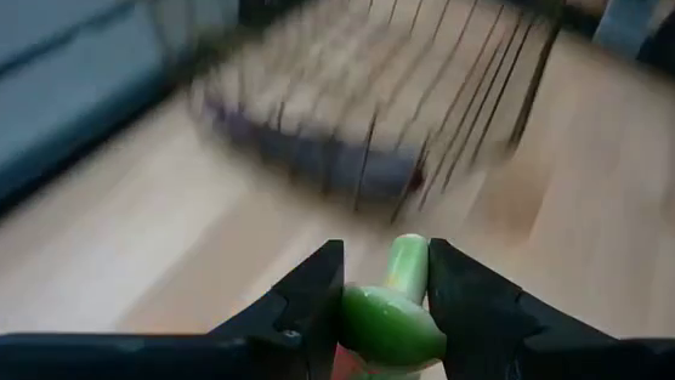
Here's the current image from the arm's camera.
depth from camera for the spot at [263, 36]
A rough figure will do.
37 centimetres.
Distance of the spot at [417, 37] from the lens? A rough figure will do.
40 centimetres.
Which is nearest the camera out of the spot at [271, 41] and the green stem at [387, 318]?
The green stem at [387, 318].
For my depth test, please say which of the spot at [228, 80] and the spot at [384, 203] is the farther object.
The spot at [228, 80].
Camera-to-spot at [174, 77] range? A rough figure will do.
31 centimetres.
Camera-to-spot at [385, 310] range? A rough figure will do.
9 centimetres.
Distance between the spot at [384, 203] and the green stem at [387, 318] please
A rough figure will do.
18 centimetres.
